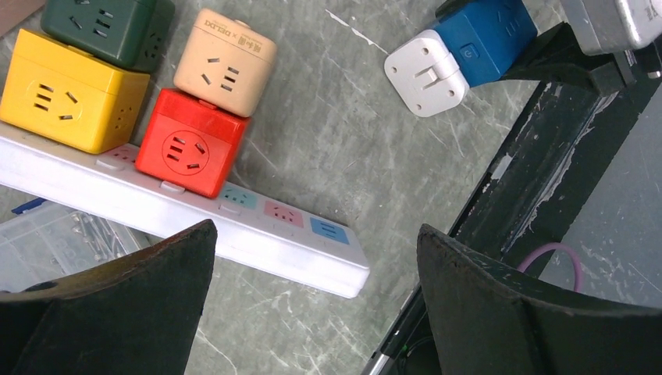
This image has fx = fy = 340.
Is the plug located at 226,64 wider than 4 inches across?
No.

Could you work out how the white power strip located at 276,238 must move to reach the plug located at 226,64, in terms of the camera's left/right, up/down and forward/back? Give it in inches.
Left: 1.3 inches, then up: 4.7 inches, then back: 0.3 inches.

